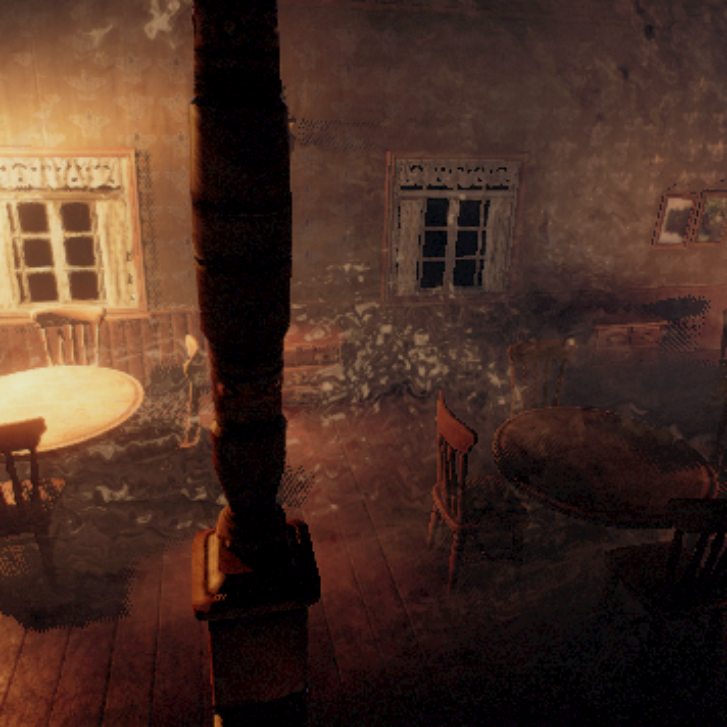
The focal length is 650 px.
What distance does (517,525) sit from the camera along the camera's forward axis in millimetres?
4178

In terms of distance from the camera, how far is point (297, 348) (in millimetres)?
6465

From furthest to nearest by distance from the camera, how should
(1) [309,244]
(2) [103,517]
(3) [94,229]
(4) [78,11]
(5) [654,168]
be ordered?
1. (5) [654,168]
2. (1) [309,244]
3. (3) [94,229]
4. (4) [78,11]
5. (2) [103,517]

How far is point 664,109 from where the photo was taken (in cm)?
705

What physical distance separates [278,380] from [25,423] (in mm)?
2585

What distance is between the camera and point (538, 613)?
13.8ft

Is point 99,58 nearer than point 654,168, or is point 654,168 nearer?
point 99,58

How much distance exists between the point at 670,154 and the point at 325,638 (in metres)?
6.39

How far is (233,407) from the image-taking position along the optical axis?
181cm

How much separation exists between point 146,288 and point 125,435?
1470 mm

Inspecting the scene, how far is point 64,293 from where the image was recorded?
6.41 meters

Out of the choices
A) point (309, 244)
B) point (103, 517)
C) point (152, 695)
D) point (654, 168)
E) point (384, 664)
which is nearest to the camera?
point (152, 695)

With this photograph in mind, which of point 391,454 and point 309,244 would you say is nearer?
point 391,454

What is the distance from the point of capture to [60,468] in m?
4.99

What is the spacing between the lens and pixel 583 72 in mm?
6675

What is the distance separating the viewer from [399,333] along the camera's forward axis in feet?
24.1

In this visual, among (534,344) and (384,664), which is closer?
(384,664)

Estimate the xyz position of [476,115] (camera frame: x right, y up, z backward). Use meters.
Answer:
(1.17, 2.59, -6.61)

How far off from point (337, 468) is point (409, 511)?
2.65ft

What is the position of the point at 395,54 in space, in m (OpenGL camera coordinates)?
(0.31, 3.03, -6.19)

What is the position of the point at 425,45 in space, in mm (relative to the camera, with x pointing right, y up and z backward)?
(610, 3133, -6219)

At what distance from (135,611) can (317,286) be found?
379cm

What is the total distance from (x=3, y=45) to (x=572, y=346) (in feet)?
17.8
